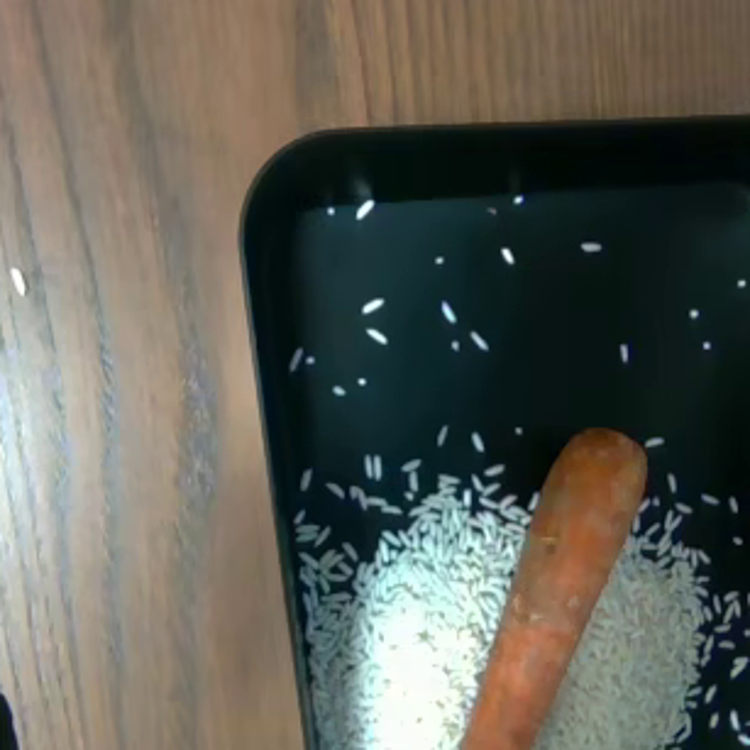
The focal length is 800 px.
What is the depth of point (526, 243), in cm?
23.9
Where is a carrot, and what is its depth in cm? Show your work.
Location: (594, 489)
Edges: (503, 623), (573, 650)
Span in the image = √((573 − 503)² + (650 − 623)²) = 75 px
Physical span ≈ 2.1 cm
Distance = focal length × physical span / span in the image = 800 × 2.1 / 75 = 22.4 cm
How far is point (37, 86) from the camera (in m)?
0.205
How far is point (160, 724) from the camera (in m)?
0.227
